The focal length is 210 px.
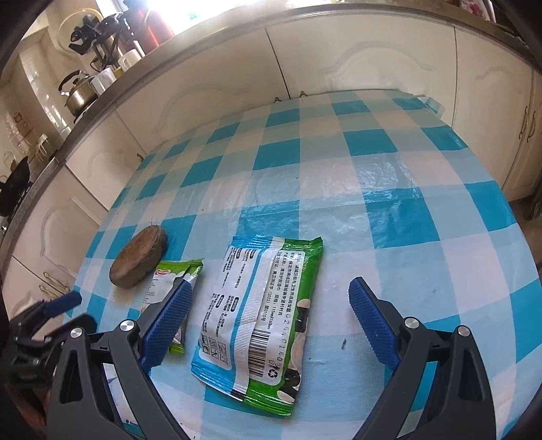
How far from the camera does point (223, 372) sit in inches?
4.14

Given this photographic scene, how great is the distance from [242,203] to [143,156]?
0.456m

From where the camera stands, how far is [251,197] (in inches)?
7.98

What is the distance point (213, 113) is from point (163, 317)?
42.3cm

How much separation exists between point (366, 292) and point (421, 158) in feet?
0.543

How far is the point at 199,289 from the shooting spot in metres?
0.154

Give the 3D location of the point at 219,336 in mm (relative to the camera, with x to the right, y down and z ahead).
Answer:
(-31, 67, 108)

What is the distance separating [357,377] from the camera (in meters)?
0.086

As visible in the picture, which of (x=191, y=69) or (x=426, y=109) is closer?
(x=426, y=109)

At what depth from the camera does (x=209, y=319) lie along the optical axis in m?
0.117

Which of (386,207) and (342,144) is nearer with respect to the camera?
(386,207)

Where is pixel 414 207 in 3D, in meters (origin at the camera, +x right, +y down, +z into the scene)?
(0.114, -0.013, 0.139)

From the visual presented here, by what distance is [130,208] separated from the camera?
0.939 ft

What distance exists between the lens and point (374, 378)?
3.19 inches

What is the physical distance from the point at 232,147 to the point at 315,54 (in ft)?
0.777

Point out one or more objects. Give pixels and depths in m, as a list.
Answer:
- large packet [264,315]: 0.112 m

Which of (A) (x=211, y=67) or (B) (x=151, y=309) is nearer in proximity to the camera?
(B) (x=151, y=309)

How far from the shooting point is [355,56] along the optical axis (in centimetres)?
26.6
